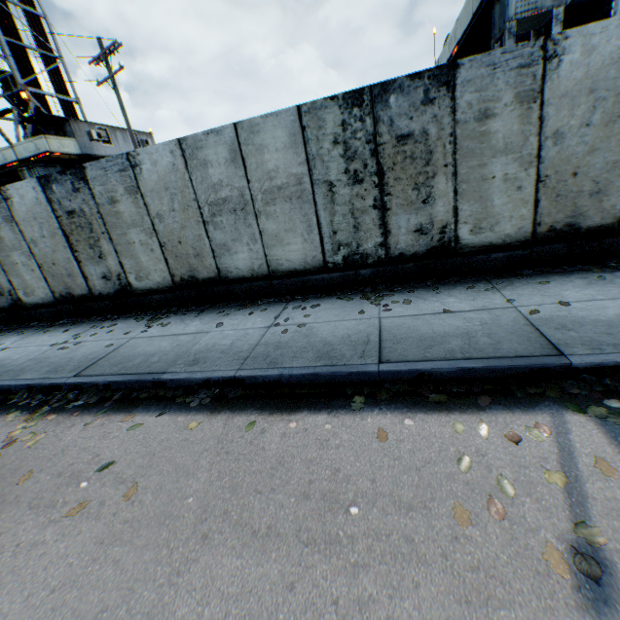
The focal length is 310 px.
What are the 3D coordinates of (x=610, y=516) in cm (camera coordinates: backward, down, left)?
(-198, 131, -191)

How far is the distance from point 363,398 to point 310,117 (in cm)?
477

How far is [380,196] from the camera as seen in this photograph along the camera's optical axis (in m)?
5.65

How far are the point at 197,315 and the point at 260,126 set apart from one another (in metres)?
3.90

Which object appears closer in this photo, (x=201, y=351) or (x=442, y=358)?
(x=442, y=358)

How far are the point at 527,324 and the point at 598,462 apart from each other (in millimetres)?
1968

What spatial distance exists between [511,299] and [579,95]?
313cm

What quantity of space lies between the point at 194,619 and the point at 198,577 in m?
0.23

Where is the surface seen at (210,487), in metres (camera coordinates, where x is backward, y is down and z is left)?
(-2.75, 1.57, 0.88)

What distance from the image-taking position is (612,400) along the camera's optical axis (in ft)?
9.28

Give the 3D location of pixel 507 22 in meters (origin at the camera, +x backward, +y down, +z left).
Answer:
(-8.00, -7.36, -5.06)

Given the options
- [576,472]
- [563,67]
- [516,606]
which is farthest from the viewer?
[563,67]

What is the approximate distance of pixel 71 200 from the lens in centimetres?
701

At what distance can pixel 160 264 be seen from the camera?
7167 millimetres

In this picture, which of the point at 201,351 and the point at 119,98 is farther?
the point at 119,98

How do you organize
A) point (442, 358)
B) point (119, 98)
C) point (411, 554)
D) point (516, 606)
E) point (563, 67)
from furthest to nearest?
1. point (119, 98)
2. point (563, 67)
3. point (442, 358)
4. point (411, 554)
5. point (516, 606)

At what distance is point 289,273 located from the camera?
21.6ft

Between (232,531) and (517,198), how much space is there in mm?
6105

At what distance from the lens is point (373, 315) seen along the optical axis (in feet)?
16.6

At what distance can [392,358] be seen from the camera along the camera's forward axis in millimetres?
3770

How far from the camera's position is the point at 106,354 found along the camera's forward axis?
221 inches

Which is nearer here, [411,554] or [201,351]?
[411,554]

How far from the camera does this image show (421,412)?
313 centimetres
